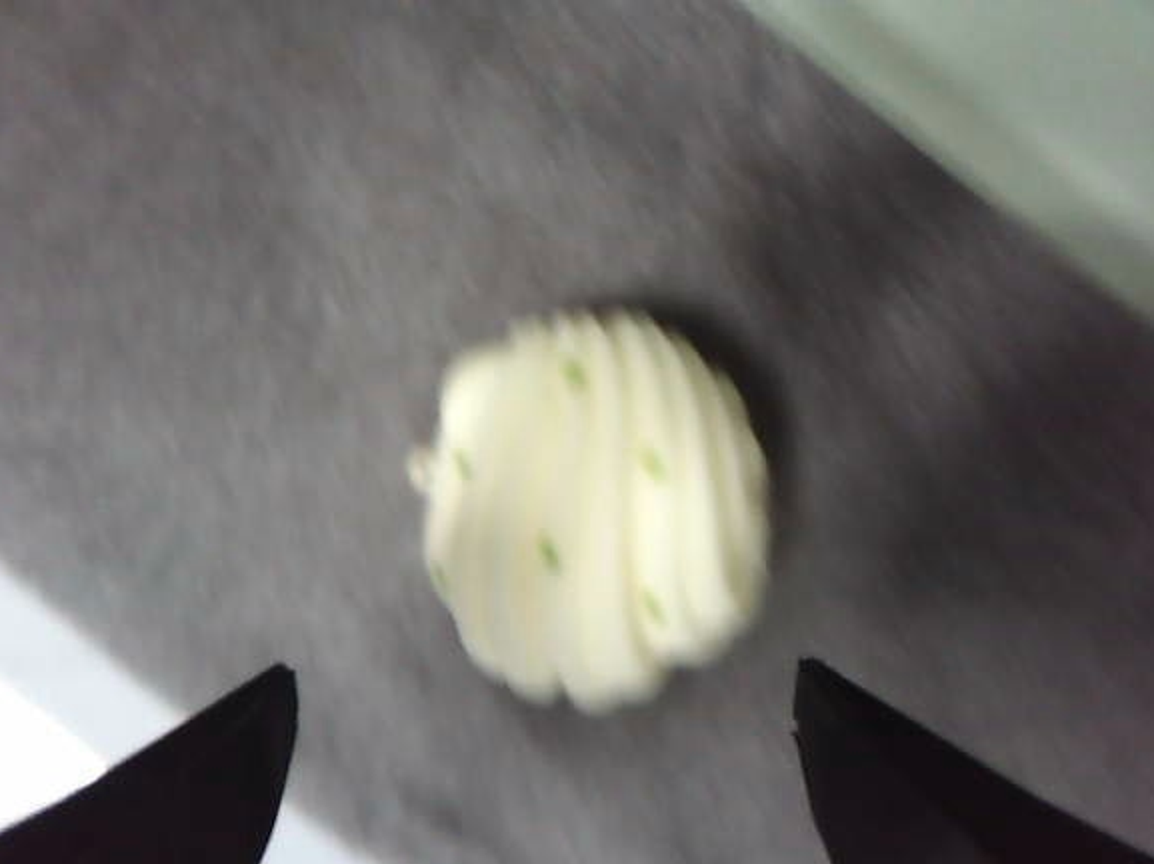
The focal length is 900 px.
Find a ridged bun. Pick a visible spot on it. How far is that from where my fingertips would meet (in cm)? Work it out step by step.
Where the fingertips would meet: pixel (549, 693), depth ≈ 12.3 cm
Ridged bun: pixel (597, 511), depth ≈ 12.8 cm
Ahead = object depth - fingertip depth = 12.8 - 12.3 = 0.5 cm
Right of the fingertips ≈ 0.7 cm
Down from the fingertips ≈ -2.5 cm
Distance = sqrt(ahead^2 + right^2 + down^2) = sqrt(0.5^2 + 0.7^2 + (-2.5)^2) = 2.6 cm
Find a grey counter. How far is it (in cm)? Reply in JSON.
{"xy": [189, 263], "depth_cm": 15.7}
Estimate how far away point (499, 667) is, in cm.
13.8
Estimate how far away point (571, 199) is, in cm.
14.8
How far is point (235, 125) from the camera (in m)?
0.153
